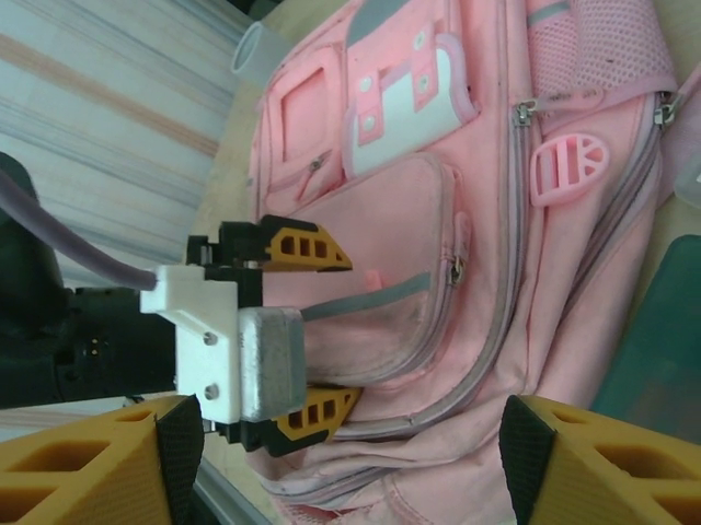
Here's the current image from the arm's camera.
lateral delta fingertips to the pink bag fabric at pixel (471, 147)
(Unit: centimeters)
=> From here, 7.1 cm right.
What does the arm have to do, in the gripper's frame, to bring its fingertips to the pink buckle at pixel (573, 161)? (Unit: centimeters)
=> It's 10.9 cm right, 2.1 cm up and 14.5 cm forward in the gripper's frame.
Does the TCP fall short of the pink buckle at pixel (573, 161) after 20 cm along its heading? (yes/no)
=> No
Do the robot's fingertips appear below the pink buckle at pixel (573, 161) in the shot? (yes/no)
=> Yes.
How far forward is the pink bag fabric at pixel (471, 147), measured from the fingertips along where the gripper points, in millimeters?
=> Around 193 mm to go.
